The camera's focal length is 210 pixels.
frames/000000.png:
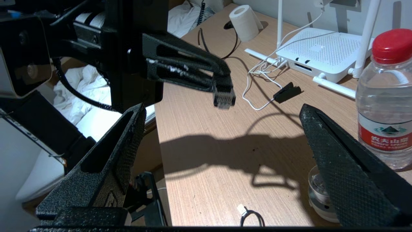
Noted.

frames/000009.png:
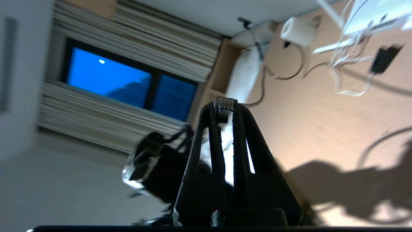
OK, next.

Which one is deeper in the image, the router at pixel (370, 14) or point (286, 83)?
point (286, 83)
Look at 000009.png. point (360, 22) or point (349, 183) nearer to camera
point (349, 183)
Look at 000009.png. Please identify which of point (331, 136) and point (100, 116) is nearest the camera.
point (331, 136)
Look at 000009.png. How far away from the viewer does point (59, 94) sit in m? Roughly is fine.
2.45
